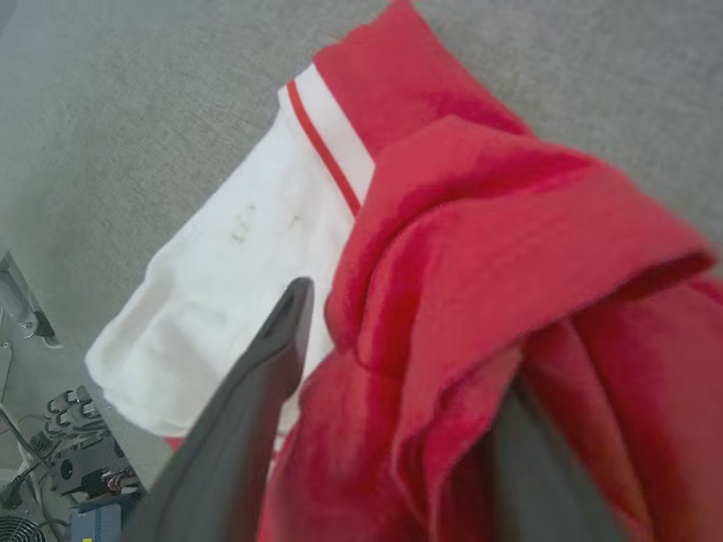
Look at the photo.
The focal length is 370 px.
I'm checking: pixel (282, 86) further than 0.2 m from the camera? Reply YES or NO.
NO
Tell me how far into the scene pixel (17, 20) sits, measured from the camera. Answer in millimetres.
Roughly 330 mm
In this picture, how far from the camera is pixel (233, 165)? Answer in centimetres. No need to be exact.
Roughly 17 cm
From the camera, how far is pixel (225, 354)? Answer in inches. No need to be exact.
Roughly 5 in
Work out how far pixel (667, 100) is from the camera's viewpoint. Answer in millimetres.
Roughly 109 mm
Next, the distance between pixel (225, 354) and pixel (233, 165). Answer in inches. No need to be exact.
Roughly 3 in
